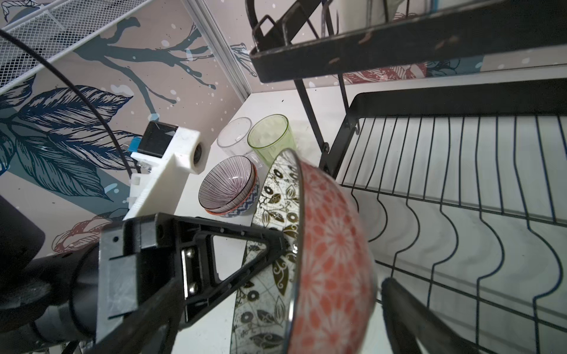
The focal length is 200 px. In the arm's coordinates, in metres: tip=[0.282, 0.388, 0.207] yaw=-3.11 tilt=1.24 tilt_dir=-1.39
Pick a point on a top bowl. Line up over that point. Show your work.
Top bowl: at (225, 182)
Going straight down, the gripper lands at: (346, 332)
Gap right in the picture ≈ -0.183 m
Gap up in the picture ≈ 0.237 m
Picture right, in the arm's axes = (cos(yaw), sin(yaw)) = (cos(-3.11), sin(-3.11)) = (-1.000, -0.032)
Picture up, in the arm's axes = (-sin(yaw), cos(yaw)) = (0.032, -1.000)
Move = gap right * picture right + gap up * picture up = -0.183 * (-1.000, -0.032) + 0.237 * (0.032, -1.000) = (0.191, -0.231) m
Target = tip + move = (0.282, 0.388) + (0.191, -0.231) = (0.473, 0.157) m
Distance to move = sqrt(0.191^2 + (-0.231)^2) = 0.300 m
Lined up to begin with (within 0.02 m)? 0.300 >= 0.02, so no
